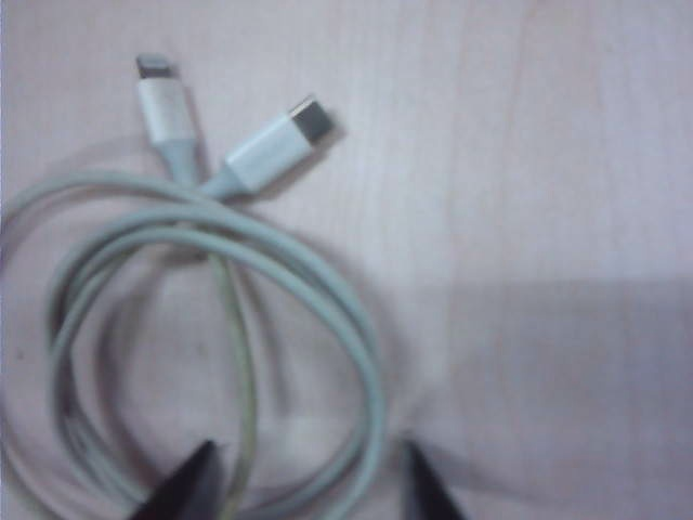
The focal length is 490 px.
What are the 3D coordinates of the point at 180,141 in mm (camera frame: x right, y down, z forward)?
(-37, -25, 104)

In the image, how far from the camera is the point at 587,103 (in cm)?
8.9

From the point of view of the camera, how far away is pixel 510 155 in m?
0.093

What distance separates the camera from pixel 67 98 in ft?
0.382

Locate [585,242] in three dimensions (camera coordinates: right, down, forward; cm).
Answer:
(4.2, -0.3, 9.0)

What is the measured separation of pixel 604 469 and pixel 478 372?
0.028 metres

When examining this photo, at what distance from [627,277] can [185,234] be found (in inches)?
3.20

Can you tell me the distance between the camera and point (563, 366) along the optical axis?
0.092 m

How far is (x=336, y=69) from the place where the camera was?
0.100 m

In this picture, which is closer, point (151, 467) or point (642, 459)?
point (642, 459)

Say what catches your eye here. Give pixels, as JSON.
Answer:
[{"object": "cable", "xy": [379, 395]}]

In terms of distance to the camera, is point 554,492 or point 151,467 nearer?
point 554,492

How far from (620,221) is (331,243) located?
5.4 cm

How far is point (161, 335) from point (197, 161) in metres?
0.040

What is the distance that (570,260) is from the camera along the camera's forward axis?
3.57 inches

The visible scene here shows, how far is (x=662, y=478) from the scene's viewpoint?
8.8 cm

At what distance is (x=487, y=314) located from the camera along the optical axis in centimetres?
9.5
